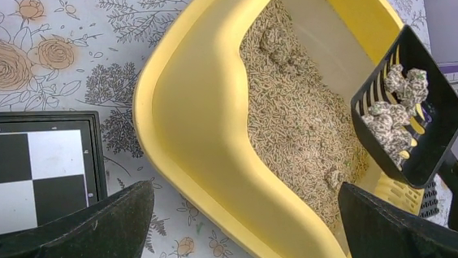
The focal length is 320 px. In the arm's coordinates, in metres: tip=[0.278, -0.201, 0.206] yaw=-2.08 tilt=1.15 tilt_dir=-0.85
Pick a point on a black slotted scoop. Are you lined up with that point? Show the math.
Black slotted scoop: at (435, 128)
Going straight down, the gripper lands at: (129, 196)
Gap right in the image ≈ 0.223 m
Gap up in the image ≈ 0.065 m
Image right, in the arm's axes = (cos(yaw), sin(yaw)) = (cos(-2.08), sin(-2.08)) = (-0.487, -0.873)
Image up, in the arm's axes = (-sin(yaw), cos(yaw)) = (0.873, -0.487)
Move = gap right * image right + gap up * image up = 0.223 * (-0.487, -0.873) + 0.065 * (0.873, -0.487) = (-0.052, -0.226) m
New position = tip + move = (0.278, -0.201) + (-0.052, -0.226) = (0.226, -0.427) m
Distance to move = sqrt((-0.052)^2 + (-0.226)^2) = 0.232 m
Lined up (within 0.02 m)? 0.232 >= 0.02, so no
